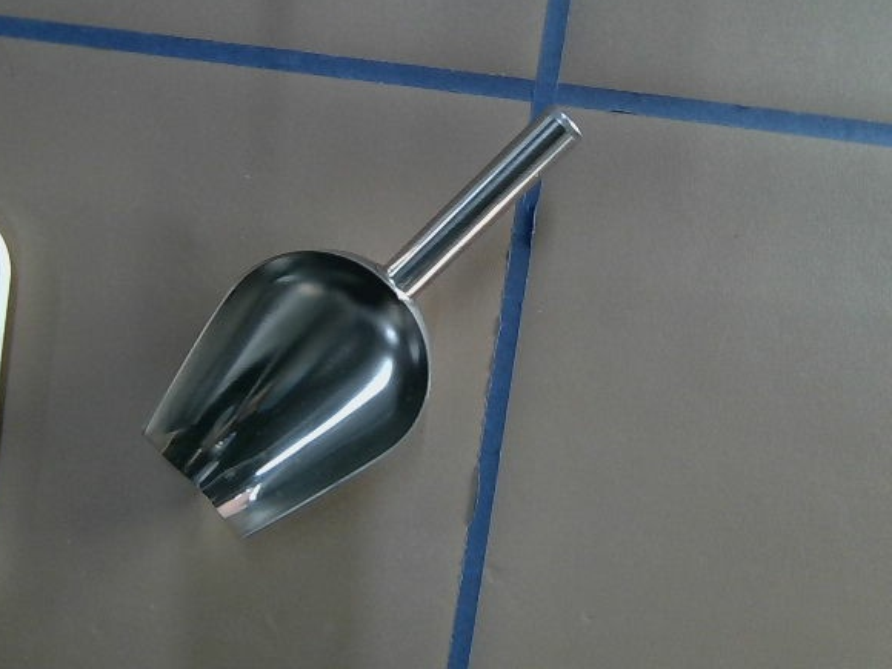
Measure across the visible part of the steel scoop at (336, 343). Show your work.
Actual size: about 23.3 cm
Opposite edges: (196, 484), (564, 115)
Apparent size = sqrt((564 - 196)^2 + (484 - 115)^2) = 521 px
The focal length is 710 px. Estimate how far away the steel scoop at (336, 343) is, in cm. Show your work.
Distance = focal length * actual size / apparent size = 710 * 23.3 / 521 = 31.8 cm
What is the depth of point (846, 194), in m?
0.321
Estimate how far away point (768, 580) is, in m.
0.334
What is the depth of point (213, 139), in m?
0.340
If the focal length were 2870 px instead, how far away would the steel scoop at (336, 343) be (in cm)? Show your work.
Distance = focal length * actual size / apparent size = 2870 * 23.3 / 521 = 128.4 cm
